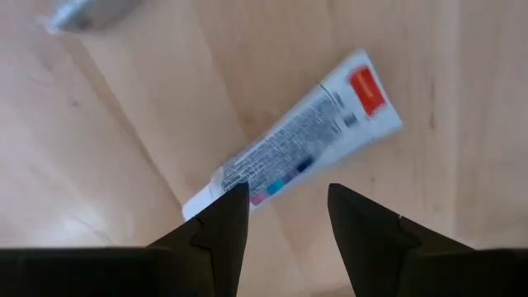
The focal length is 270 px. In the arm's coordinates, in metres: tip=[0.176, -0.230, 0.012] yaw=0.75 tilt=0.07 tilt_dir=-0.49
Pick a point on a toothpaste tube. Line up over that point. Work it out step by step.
Toothpaste tube: pixel (343, 115)
Where the gripper would land: (288, 182)
Error right in the image ≈ 0.023 m
Error up in the image ≈ 0.031 m
Image right, in the arm's axes = (cos(yaw), sin(yaw)) = (cos(0.75), sin(0.75)) = (0.732, 0.682)
Image up, in the arm's axes = (-sin(yaw), cos(yaw)) = (-0.682, 0.732)
Move = error right * image right + error up * image up = 0.023 * (0.732, 0.682) + 0.031 * (-0.682, 0.732) = (-0.004, 0.038) m
Target = tip + move = (0.176, -0.230) + (-0.004, 0.038) = (0.172, -0.192) m
Length of the move = sqrt((-0.004)^2 + 0.038^2) = 0.038 m
Lined up already (within 0.02 m)? 0.038 >= 0.02, so no
